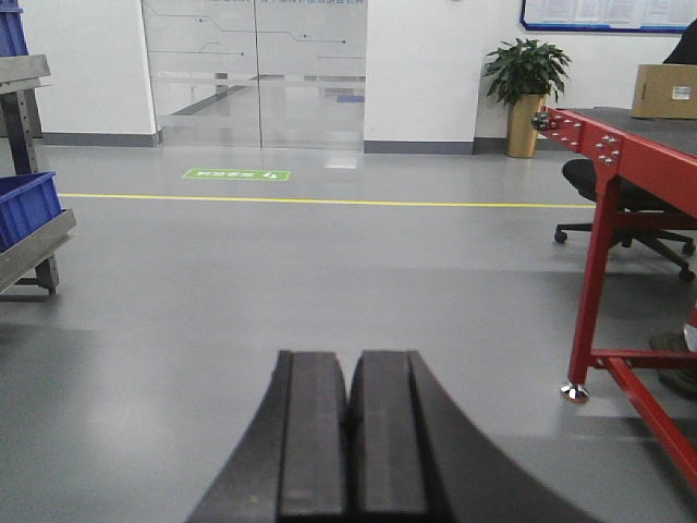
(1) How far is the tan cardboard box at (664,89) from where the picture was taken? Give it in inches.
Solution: Estimated at 62 in.
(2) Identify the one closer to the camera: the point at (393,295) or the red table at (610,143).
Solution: The red table at (610,143), I think.
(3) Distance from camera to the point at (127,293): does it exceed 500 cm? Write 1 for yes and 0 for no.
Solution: 0
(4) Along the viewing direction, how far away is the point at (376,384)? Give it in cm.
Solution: That's 10 cm.
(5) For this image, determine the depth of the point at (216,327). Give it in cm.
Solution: It's roughly 194 cm from the lens.
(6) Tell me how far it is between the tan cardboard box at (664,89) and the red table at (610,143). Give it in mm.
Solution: About 354 mm apart.
